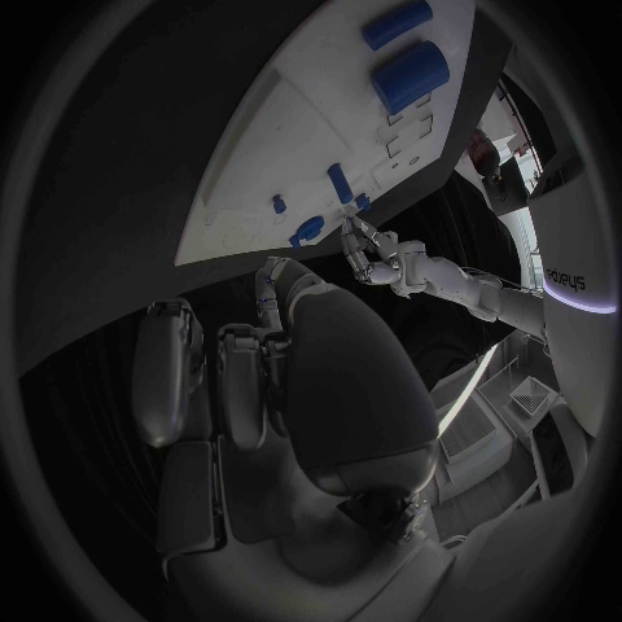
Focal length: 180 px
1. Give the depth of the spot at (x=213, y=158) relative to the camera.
I'd say 106 mm.
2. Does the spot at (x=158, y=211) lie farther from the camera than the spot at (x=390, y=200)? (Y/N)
N
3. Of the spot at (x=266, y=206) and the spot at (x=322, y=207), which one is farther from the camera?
Probably the spot at (x=322, y=207).
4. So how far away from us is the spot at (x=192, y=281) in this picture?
273 mm.
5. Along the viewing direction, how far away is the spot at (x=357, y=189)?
Depth: 283 mm.
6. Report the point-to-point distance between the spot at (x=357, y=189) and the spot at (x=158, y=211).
Close to 301 mm.
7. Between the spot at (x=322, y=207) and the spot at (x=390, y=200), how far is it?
My estimate is 294 mm.
